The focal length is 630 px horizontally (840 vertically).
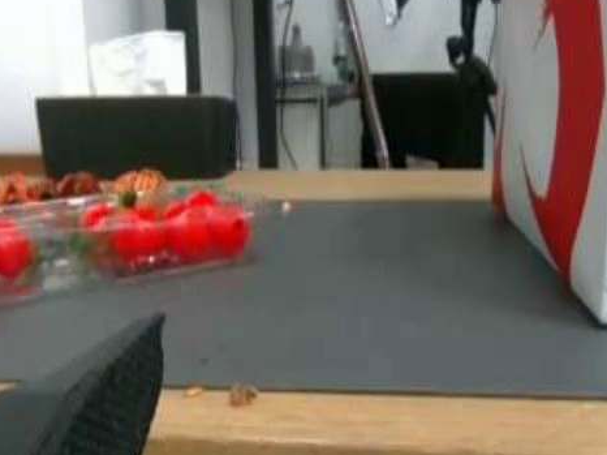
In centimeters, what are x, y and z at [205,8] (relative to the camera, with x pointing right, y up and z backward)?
(-17.1, 29.0, -118.6)

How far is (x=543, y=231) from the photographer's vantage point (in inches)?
14.47

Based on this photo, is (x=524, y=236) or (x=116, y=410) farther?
(x=524, y=236)

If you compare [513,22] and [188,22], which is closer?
[513,22]

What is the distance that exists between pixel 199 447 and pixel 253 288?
0.158 m

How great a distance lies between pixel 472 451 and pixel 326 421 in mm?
56

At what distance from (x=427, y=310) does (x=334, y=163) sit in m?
1.823

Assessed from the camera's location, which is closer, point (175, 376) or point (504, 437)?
point (504, 437)

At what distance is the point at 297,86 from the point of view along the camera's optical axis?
1.960 meters

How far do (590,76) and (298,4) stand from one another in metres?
2.723

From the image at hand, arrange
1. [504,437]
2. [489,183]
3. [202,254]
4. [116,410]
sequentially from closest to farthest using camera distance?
[116,410], [504,437], [202,254], [489,183]

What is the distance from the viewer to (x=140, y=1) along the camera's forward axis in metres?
1.081

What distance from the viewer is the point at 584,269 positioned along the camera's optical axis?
1.013 ft

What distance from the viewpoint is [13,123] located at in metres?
0.936

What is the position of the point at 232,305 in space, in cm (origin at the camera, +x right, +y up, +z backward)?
(-3.9, -3.3, -35.7)

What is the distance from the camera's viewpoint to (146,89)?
0.863 m

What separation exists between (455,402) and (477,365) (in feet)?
0.100

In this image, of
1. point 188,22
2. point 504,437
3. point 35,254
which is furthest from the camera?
point 188,22

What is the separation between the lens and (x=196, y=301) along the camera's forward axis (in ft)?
1.209

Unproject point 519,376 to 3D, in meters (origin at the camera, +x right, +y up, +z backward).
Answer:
(0.090, -0.046, -0.253)

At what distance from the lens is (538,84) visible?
1.214 ft

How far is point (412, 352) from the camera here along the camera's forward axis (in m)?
0.284

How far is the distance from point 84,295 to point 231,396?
170mm
